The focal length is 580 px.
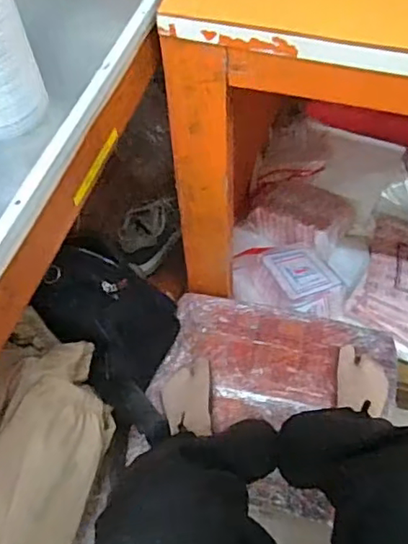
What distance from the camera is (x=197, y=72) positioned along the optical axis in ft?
2.22

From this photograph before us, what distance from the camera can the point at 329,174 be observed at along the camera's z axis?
4.969 ft

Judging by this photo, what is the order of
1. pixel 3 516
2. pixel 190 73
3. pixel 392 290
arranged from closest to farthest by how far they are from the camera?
pixel 3 516, pixel 190 73, pixel 392 290

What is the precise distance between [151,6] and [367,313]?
721 mm

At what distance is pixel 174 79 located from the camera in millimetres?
690

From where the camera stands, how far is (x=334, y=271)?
3.865 feet

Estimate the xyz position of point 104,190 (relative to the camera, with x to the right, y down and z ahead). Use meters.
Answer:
(-0.212, -0.170, 1.226)

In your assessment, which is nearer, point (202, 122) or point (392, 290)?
point (202, 122)

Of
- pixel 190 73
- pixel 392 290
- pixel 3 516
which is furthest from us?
pixel 392 290

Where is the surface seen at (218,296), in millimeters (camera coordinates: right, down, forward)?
(25, 44, 993)

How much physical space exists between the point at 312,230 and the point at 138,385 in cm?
55.8

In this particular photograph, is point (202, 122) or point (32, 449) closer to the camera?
point (32, 449)

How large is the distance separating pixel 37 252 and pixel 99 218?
2.367 ft

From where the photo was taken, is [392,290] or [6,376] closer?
[6,376]

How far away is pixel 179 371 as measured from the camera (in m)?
0.90

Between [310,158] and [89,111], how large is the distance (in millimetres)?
1045

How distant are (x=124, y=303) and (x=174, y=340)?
0.13 m

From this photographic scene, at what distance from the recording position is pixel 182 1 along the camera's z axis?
2.164 feet

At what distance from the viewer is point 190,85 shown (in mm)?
692

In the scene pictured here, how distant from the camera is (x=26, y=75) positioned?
20.59 inches

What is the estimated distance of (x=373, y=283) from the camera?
1.19 metres

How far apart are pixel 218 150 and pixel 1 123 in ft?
1.02

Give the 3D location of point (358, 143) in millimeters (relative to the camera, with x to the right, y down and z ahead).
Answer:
(386, -318, 1455)
